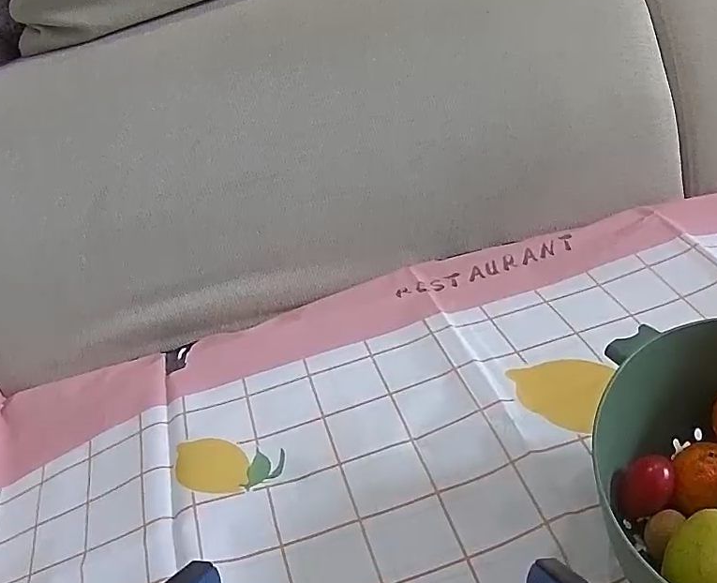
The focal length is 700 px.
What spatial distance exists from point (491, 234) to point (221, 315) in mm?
261

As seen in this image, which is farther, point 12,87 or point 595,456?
point 12,87

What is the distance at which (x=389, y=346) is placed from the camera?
0.528 metres

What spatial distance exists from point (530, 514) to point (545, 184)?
0.373 metres

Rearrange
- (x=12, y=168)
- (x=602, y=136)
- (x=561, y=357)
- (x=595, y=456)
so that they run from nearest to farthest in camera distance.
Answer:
(x=595, y=456) < (x=561, y=357) < (x=12, y=168) < (x=602, y=136)

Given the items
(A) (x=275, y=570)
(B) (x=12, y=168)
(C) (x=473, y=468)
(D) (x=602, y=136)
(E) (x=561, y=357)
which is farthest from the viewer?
(D) (x=602, y=136)

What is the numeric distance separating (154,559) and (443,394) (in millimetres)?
219

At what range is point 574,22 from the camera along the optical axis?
63.7cm

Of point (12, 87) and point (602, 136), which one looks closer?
point (12, 87)

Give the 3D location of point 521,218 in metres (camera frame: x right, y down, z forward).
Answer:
(0.154, -0.072, 0.657)

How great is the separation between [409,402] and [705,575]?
241 mm

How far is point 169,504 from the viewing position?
432 millimetres

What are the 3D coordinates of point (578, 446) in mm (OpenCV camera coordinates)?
(134, 92, 403)

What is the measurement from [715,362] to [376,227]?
0.345 meters

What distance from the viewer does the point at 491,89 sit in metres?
0.634

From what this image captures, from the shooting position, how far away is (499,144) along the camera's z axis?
64.2 cm

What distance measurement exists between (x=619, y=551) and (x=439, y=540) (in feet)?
0.399

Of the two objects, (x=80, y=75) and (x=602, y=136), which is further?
(x=602, y=136)

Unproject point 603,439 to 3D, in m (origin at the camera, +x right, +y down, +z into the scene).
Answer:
(0.121, 0.070, 0.325)

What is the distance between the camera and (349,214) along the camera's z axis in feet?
2.074

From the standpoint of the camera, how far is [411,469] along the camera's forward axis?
1.380ft

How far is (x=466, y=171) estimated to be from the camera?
0.642 m

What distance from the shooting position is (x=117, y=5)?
596mm
